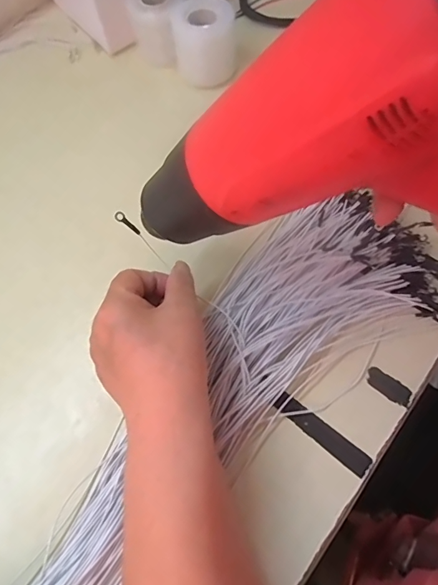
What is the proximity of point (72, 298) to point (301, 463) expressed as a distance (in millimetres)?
218

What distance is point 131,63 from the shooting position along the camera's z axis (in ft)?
1.517

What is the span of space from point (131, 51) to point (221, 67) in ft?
0.390

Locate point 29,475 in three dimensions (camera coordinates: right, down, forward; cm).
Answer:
(-13.0, 12.4, 30.6)

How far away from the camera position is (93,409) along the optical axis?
31.8 cm

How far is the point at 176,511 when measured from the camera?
225mm

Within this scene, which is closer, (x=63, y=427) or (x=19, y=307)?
(x=63, y=427)

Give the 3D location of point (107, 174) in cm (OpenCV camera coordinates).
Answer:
(-11.0, -11.7, 41.3)

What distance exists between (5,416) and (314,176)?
28.2cm

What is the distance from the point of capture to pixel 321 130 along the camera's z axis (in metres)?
0.150

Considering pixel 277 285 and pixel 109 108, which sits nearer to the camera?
pixel 277 285

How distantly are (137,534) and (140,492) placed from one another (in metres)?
0.019

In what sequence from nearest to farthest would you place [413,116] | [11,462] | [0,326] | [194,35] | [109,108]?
[413,116]
[11,462]
[0,326]
[194,35]
[109,108]

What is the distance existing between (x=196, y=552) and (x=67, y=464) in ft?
0.403

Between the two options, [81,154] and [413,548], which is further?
[81,154]

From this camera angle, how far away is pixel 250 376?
0.302 metres

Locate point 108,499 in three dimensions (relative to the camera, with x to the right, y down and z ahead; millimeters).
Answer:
(-68, 125, 276)

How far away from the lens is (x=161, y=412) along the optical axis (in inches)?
9.54

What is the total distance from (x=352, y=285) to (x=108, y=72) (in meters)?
0.356

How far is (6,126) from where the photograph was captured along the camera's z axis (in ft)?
1.420

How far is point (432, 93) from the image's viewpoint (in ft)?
0.402

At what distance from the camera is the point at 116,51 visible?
1.514 feet

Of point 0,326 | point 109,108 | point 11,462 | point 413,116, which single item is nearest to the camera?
point 413,116
